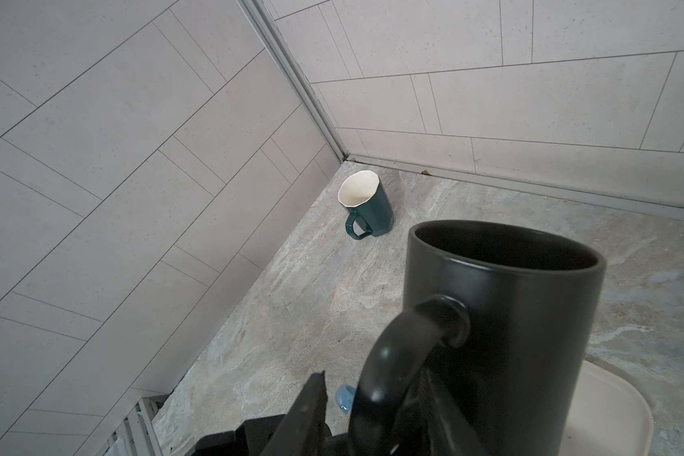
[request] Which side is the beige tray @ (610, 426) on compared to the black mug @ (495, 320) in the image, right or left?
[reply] right
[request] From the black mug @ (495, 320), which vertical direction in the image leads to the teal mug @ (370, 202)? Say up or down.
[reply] up
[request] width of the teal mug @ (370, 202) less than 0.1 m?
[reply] yes
